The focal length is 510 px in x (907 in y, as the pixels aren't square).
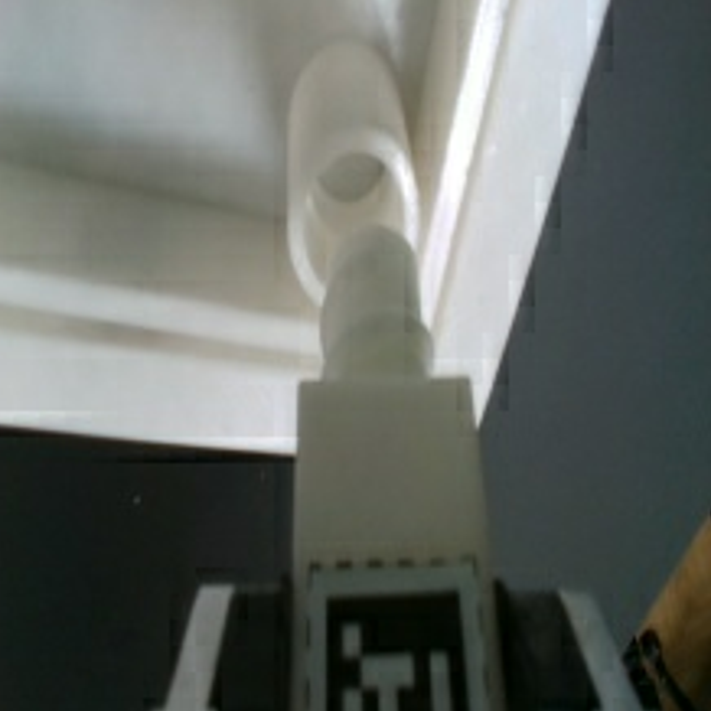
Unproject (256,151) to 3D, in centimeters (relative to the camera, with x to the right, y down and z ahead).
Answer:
(-2.8, -3.2, 14.6)

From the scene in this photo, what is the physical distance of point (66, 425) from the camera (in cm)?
14.5

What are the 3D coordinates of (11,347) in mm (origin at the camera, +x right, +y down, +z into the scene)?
(-89, -1, 133)

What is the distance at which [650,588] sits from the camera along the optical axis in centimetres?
26.6

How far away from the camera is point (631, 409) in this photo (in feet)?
0.687

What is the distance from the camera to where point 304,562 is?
0.241ft

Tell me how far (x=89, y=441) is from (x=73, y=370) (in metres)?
0.057

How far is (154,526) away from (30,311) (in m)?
0.093

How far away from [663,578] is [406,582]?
248 millimetres

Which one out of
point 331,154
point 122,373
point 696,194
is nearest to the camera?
point 331,154

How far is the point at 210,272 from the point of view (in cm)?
14.0

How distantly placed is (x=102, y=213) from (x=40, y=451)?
7.7cm

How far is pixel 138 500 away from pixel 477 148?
15.2cm

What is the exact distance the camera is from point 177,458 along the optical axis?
196mm

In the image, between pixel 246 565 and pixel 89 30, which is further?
pixel 246 565

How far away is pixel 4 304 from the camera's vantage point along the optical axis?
129 mm

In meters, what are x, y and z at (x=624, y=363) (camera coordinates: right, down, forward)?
(0.103, 0.002, 0.198)

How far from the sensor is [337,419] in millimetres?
80

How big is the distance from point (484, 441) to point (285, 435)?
0.300ft

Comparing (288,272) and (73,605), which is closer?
(288,272)

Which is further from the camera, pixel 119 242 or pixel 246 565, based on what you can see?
pixel 246 565

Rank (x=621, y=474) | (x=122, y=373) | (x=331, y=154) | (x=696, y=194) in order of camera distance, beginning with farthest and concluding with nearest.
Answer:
(x=621, y=474) → (x=696, y=194) → (x=122, y=373) → (x=331, y=154)

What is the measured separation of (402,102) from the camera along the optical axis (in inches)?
5.64
